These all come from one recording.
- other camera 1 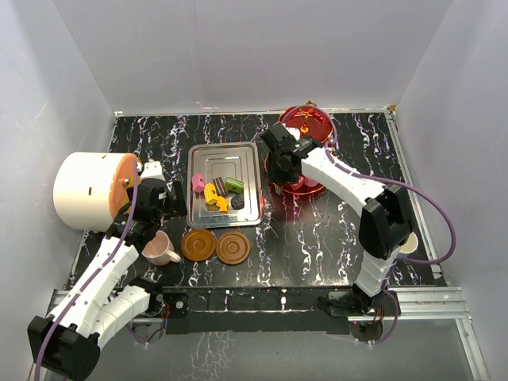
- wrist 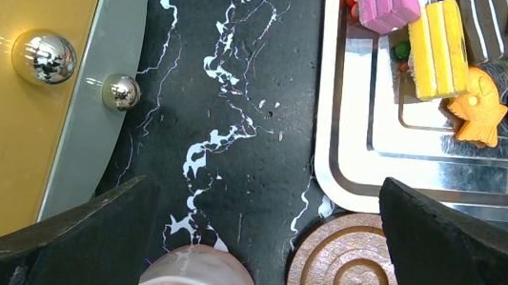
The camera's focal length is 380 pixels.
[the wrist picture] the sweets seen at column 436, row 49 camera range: 254 mm.
